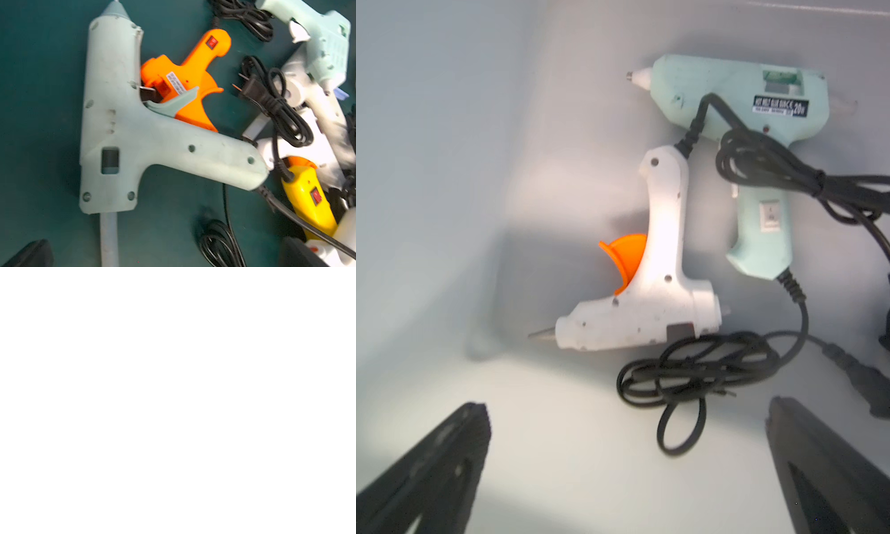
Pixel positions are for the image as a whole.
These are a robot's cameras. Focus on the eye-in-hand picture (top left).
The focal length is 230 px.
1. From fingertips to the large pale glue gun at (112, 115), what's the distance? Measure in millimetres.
I estimate 82 millimetres.
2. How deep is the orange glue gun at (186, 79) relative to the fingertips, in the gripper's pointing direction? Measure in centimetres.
Around 12.9 centimetres to go.
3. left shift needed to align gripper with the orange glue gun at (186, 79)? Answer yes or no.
no
